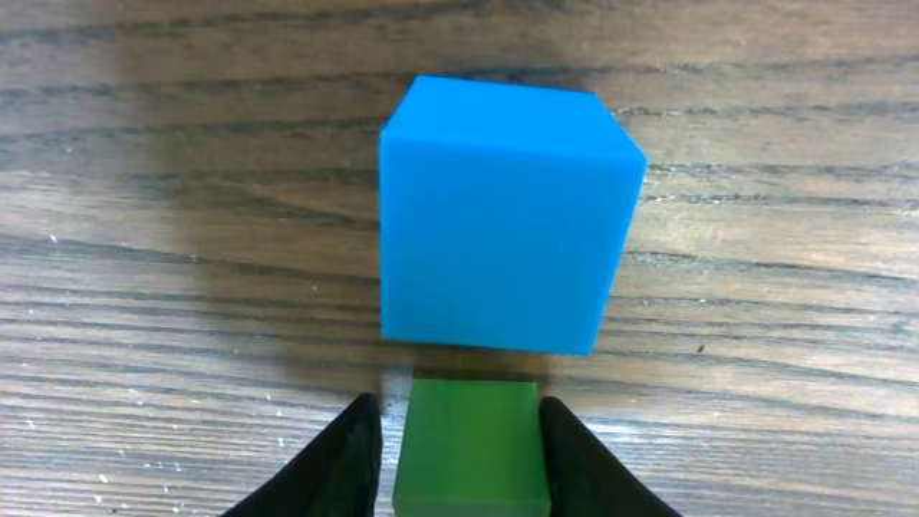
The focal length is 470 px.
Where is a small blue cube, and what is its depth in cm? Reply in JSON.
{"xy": [511, 160], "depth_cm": 4.6}
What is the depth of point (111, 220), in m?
0.08
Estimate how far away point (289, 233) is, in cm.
8.2
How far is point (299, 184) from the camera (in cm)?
7.7
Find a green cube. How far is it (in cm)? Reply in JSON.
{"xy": [470, 473], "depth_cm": 7.9}
